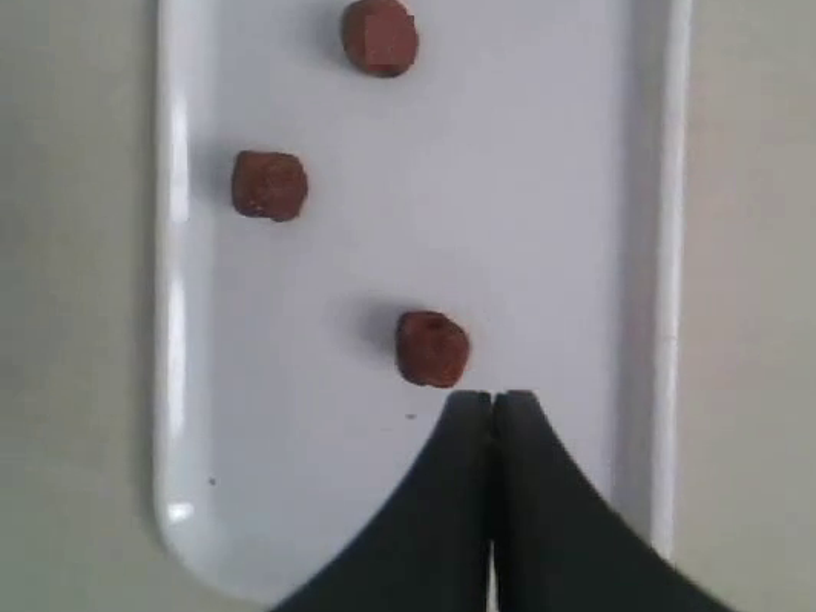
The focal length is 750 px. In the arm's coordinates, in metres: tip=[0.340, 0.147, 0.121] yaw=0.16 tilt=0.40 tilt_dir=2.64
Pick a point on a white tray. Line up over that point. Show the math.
White tray: at (496, 186)
Going straight down, the gripper lands at: (616, 297)
Error right in the picture ≈ -0.043 m
Error up in the picture ≈ 0.035 m
Picture right, in the arm's axes = (cos(yaw), sin(yaw)) = (cos(0.16), sin(0.16)) = (0.987, 0.159)
Picture up, in the arm's axes = (-sin(yaw), cos(yaw)) = (-0.159, 0.987)
Move = error right × picture right + error up × picture up = -0.043 × (0.987, 0.159) + 0.035 × (-0.159, 0.987) = (-0.048, 0.028) m
Goal = tip + move = (0.340, 0.147) + (-0.048, 0.028) = (0.292, 0.175) m
Distance to move = √((-0.048)² + 0.028²) = 0.056 m
Lined up before the move (within 0.02 m)? 0.056 ≥ 0.02, so no
